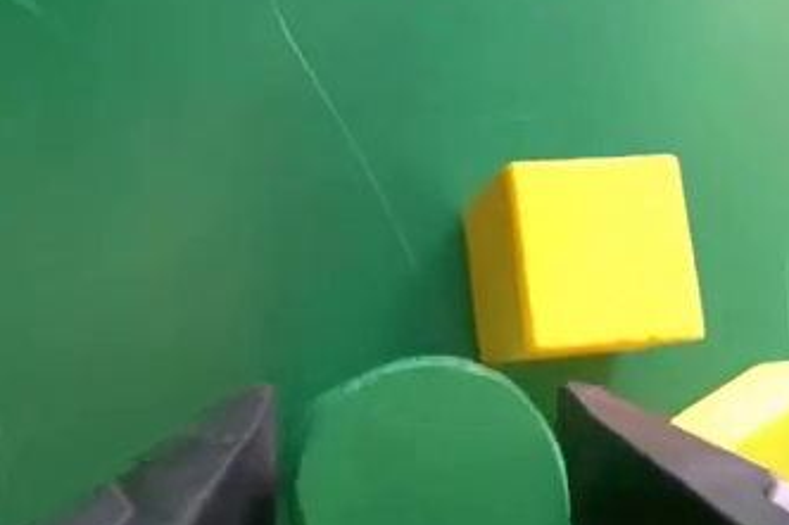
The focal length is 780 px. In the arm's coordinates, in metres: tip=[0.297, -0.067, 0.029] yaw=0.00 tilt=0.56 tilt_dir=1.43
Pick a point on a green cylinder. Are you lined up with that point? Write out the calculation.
Green cylinder: at (428, 492)
Going straight down, the gripper lands at: (432, 416)
Offset right in the picture ≈ -0.005 m
Offset up in the picture ≈ -0.009 m
Picture right, in the arm's axes = (cos(yaw), sin(yaw)) = (cos(0.00), sin(0.00)) = (1.000, 0.000)
Picture up, in the arm's axes = (-sin(yaw), cos(yaw)) = (0.000, 1.000)
Move = offset right * picture right + offset up * picture up = -0.005 * (1.000, 0.000) + (-0.009) * (0.000, 1.000) = (-0.005, -0.009) m
New position = tip + move = (0.297, -0.067) + (-0.005, -0.009) = (0.292, -0.076) m
Length of the move = sqrt((-0.005)^2 + (-0.009)^2) = 0.010 m
Lined up (within 0.02 m)? 0.010 < 0.02, so yes
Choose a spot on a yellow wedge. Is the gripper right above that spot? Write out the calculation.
Yellow wedge: at (780, 419)
Going straight down, the gripper lands at: (432, 416)
Offset right in the picture ≈ 0.060 m
Offset up in the picture ≈ 0.000 m
Picture right, in the arm's axes = (cos(yaw), sin(yaw)) = (cos(0.00), sin(0.00)) = (1.000, 0.000)
Picture up, in the arm's axes = (-sin(yaw), cos(yaw)) = (0.000, 1.000)
Move = offset right * picture right + offset up * picture up = 0.060 * (1.000, 0.000) + 0.000 * (0.000, 1.000) = (0.060, 0.000) m
New position = tip + move = (0.297, -0.067) + (0.060, 0.000) = (0.357, -0.067) m
Length of the move = sqrt(0.060^2 + 0.000^2) = 0.060 m
Lined up (within 0.02 m)? 0.060 >= 0.02, so no
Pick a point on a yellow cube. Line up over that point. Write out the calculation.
Yellow cube: at (583, 250)
Going straight down, the gripper lands at: (432, 416)
Offset right in the picture ≈ 0.025 m
Offset up in the picture ≈ 0.026 m
Picture right, in the arm's axes = (cos(yaw), sin(yaw)) = (cos(0.00), sin(0.00)) = (1.000, 0.000)
Picture up, in the arm's axes = (-sin(yaw), cos(yaw)) = (0.000, 1.000)
Move = offset right * picture right + offset up * picture up = 0.025 * (1.000, 0.000) + 0.026 * (0.000, 1.000) = (0.025, 0.026) m
New position = tip + move = (0.297, -0.067) + (0.025, 0.026) = (0.322, -0.041) m
Length of the move = sqrt(0.025^2 + 0.026^2) = 0.036 m
Already lined up (within 0.02 m)? 0.036 >= 0.02, so no
